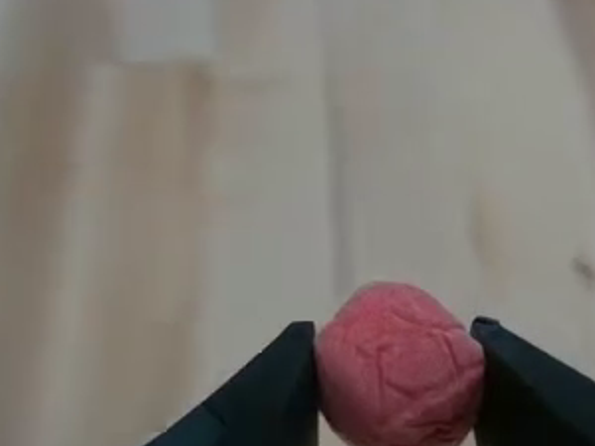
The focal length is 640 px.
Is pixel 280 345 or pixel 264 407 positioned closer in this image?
pixel 264 407

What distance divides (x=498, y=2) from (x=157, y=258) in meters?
0.170

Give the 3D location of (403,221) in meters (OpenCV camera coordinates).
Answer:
(0.036, -0.001, 0.215)

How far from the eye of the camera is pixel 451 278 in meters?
0.204

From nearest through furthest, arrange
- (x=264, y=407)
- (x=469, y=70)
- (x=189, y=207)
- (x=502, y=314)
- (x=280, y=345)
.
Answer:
(x=264, y=407) → (x=280, y=345) → (x=502, y=314) → (x=189, y=207) → (x=469, y=70)

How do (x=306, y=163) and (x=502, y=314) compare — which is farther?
(x=306, y=163)

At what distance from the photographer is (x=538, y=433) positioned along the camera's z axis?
0.243 ft

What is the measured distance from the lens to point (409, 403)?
0.282 ft

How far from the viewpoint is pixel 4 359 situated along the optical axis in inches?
7.89

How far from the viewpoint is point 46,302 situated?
0.209 meters

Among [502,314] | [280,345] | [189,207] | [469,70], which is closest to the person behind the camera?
[280,345]

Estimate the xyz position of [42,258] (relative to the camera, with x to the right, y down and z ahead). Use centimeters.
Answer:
(-8.4, 1.2, 21.6)

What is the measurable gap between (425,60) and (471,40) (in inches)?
0.83

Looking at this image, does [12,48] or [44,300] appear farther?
[12,48]

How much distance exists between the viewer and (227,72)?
0.250 metres

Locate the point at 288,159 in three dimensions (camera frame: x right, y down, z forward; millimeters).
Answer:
(-3, -22, 229)

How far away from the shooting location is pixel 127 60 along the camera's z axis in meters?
0.256

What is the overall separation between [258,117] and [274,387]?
170mm

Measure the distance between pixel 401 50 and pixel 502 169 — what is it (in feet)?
0.211

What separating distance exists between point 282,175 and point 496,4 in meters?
0.117

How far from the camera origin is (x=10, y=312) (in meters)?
0.208

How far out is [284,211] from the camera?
0.219 m

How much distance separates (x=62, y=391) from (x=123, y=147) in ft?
0.291
